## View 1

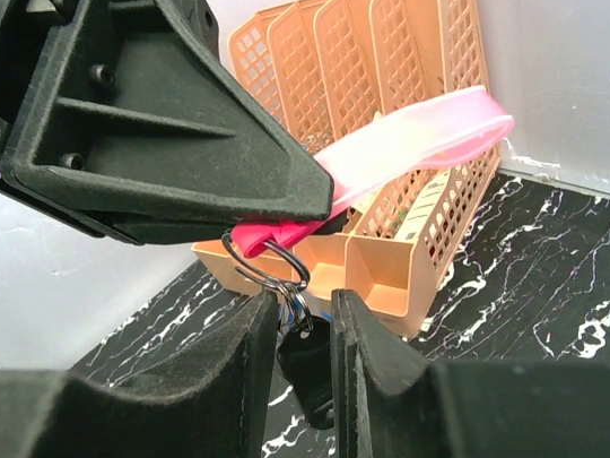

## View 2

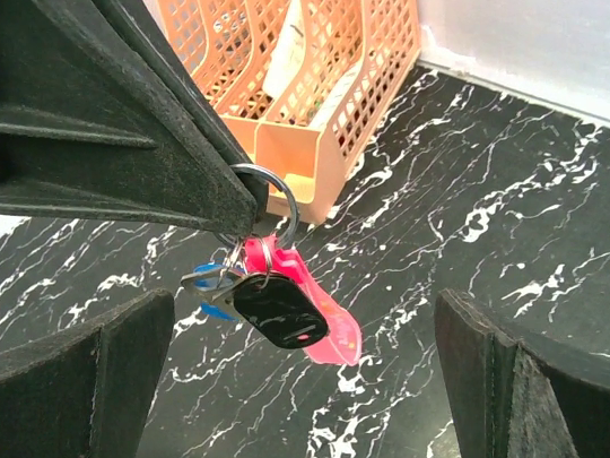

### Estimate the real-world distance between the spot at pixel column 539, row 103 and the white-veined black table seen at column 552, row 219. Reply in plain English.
Taking depth into account, the spot at pixel column 539, row 103 and the white-veined black table seen at column 552, row 219 are 167 mm apart.

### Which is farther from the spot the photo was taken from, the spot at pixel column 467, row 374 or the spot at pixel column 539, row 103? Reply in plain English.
Comparing how far the spot at pixel column 467, row 374 and the spot at pixel column 539, row 103 are from the camera, the farther is the spot at pixel column 539, row 103.

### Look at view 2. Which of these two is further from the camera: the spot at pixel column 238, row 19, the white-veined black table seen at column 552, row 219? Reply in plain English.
Of the spot at pixel column 238, row 19 and the white-veined black table seen at column 552, row 219, the camera is farther from the spot at pixel column 238, row 19.

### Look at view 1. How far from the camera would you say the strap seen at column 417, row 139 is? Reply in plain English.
The camera sees the strap seen at column 417, row 139 at a depth of 127 mm.

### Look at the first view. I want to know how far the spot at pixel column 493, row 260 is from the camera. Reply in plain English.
The range from the camera to the spot at pixel column 493, row 260 is 507 mm.

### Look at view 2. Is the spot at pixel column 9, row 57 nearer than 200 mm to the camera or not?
yes

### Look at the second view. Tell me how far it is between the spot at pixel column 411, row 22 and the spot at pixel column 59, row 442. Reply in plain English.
The Euclidean distance from the spot at pixel column 411, row 22 to the spot at pixel column 59, row 442 measures 623 mm.

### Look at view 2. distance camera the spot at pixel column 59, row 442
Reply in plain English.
The spot at pixel column 59, row 442 is at a depth of 82 mm.

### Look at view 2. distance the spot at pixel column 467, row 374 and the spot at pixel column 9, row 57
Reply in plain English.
As the crow flies, the spot at pixel column 467, row 374 to the spot at pixel column 9, row 57 is 140 mm.

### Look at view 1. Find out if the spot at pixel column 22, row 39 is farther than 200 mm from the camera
no

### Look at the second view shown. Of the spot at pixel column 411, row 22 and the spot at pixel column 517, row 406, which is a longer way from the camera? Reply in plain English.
Between the spot at pixel column 517, row 406 and the spot at pixel column 411, row 22, the one that lies farther from the camera is the spot at pixel column 411, row 22.

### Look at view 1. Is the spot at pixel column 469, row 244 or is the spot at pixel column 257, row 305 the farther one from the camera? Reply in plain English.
Between the spot at pixel column 257, row 305 and the spot at pixel column 469, row 244, the one that lies farther from the camera is the spot at pixel column 469, row 244.

